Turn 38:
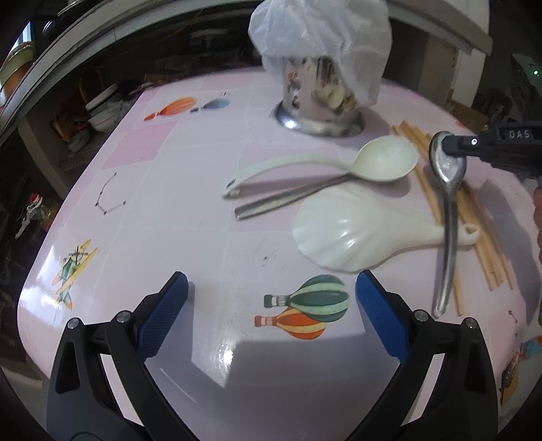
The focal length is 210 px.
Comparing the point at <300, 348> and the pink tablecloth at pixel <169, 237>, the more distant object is the pink tablecloth at pixel <169, 237>.
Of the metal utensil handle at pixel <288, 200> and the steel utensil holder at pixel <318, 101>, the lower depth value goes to the metal utensil handle.
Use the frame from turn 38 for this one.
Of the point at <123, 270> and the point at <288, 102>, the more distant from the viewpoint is the point at <288, 102>.
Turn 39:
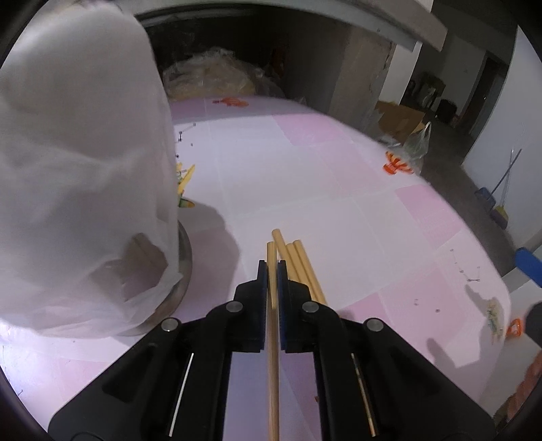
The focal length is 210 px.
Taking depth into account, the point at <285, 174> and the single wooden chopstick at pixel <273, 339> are 16.6 cm apart.
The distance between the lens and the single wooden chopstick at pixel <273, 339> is 10.6 cm.
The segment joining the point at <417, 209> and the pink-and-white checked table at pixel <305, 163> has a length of 16.1 cm.
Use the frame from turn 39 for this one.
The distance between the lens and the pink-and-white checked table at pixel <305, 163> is 24.1 cm.
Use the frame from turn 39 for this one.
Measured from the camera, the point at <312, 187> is 21.8 cm away.
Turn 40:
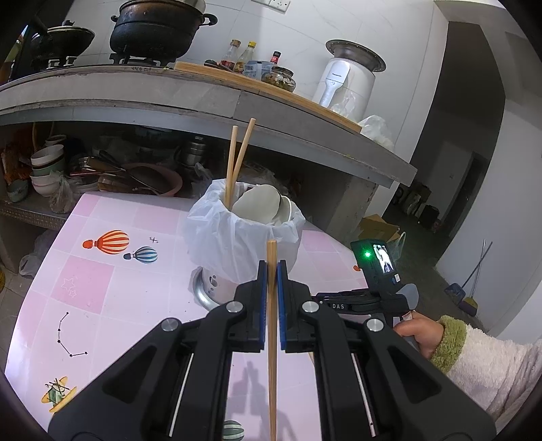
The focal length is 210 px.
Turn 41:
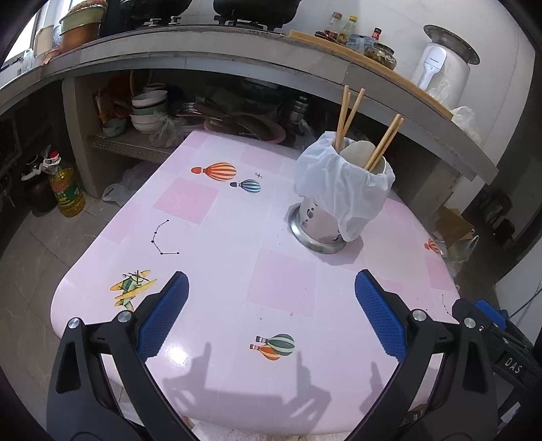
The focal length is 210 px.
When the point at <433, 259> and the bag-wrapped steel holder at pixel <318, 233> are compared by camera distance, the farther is the point at <433, 259>.
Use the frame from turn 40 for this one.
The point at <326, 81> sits 64.4 cm from the camera.
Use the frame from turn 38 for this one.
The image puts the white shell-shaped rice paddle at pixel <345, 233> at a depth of 12.9 cm.
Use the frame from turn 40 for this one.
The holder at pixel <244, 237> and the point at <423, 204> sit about 480.9 cm from each other.
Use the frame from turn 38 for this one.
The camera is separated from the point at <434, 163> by 15.2 cm.
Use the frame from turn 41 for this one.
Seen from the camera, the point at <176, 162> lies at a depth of 41.2 cm.
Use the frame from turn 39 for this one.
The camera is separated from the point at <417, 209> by 22.5 cm.
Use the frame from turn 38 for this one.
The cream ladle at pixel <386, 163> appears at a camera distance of 16.0 cm.
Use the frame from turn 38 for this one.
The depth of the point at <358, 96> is 16.8 cm.
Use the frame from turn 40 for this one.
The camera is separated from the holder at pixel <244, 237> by 20.6 cm.
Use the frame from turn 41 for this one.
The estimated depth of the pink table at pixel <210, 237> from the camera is 31.2 cm.
